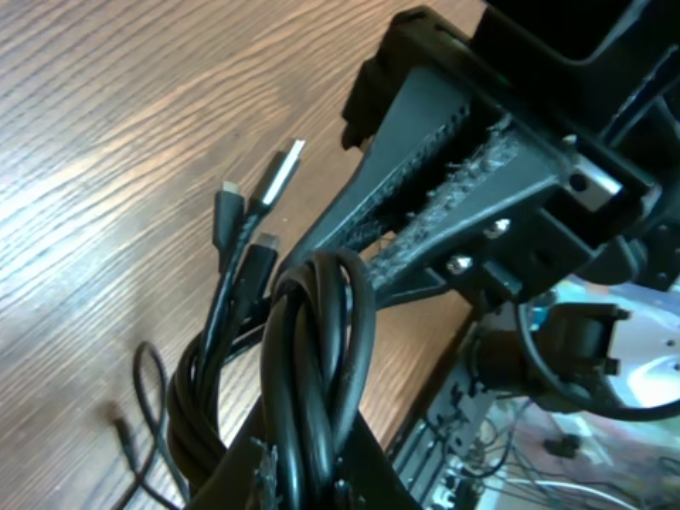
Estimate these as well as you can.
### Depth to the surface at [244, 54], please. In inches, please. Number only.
16.2

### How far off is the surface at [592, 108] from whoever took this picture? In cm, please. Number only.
13.7

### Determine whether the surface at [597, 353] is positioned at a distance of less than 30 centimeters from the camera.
No

